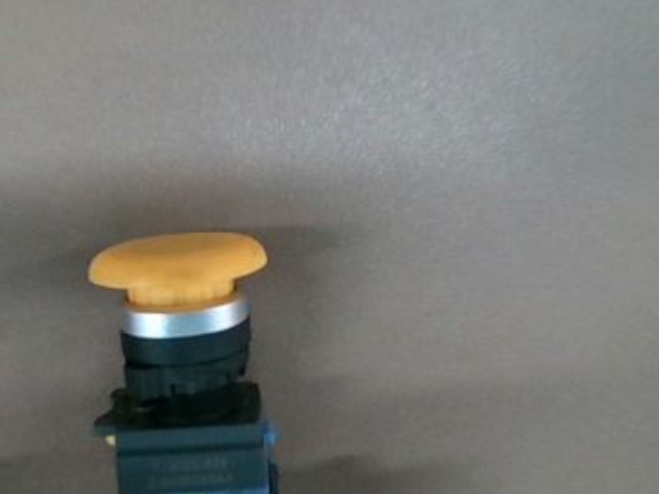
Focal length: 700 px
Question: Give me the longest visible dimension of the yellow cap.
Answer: 1.4 inches

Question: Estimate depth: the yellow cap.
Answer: 5.9 inches

